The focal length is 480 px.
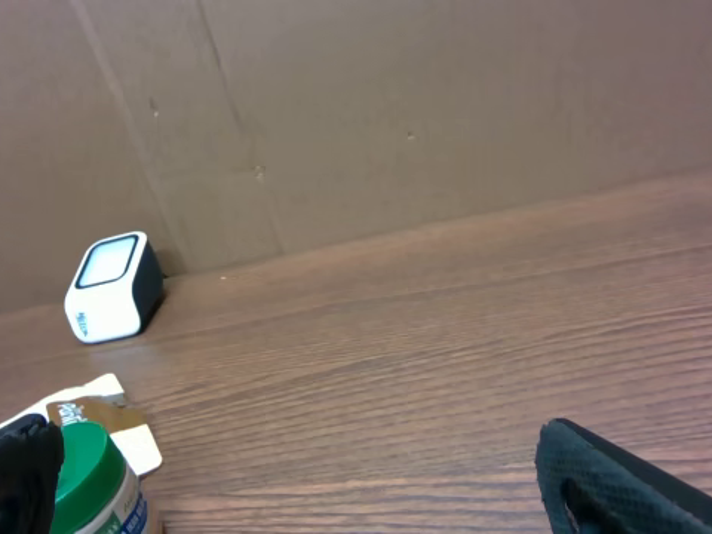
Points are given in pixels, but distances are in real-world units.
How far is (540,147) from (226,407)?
450mm

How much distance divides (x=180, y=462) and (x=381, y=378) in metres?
0.167

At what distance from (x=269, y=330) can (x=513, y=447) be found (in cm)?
26.4

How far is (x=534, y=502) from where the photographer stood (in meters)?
0.271

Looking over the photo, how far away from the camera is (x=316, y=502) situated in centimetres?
29.8

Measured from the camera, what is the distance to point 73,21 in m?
0.530

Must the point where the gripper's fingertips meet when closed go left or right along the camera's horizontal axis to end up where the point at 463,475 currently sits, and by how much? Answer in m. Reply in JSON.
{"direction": "right", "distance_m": 0.073}

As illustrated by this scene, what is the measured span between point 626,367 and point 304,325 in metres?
0.272

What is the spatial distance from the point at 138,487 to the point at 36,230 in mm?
556

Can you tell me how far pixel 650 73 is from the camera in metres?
0.536

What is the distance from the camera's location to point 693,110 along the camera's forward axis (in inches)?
21.75

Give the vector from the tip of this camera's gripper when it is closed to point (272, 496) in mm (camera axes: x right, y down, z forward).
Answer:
(-45, 114, 213)

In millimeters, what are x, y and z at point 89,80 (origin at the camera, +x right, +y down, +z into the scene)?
(-330, -231, 561)

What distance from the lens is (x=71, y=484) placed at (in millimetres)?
237

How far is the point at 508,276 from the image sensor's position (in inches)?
18.65

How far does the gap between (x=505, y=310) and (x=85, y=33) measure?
0.558 meters

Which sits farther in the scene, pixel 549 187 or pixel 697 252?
pixel 549 187

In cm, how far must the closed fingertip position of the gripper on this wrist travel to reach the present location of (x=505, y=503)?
22.2

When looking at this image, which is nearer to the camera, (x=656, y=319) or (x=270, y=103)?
(x=656, y=319)

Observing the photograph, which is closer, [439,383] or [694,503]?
[694,503]

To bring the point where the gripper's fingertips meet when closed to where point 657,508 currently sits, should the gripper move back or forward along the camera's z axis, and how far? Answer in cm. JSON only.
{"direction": "back", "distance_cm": 2.7}

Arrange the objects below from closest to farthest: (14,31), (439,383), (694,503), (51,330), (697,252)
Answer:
(694,503) < (439,383) < (697,252) < (14,31) < (51,330)

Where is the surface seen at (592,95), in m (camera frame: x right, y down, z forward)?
(0.257, -0.187, 0.549)

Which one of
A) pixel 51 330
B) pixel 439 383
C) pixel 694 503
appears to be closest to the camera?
pixel 694 503

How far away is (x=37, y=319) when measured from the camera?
2.155 feet

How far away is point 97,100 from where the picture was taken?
1.875 ft

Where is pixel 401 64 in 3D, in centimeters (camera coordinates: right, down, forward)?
(4.9, -22.6, 54.1)
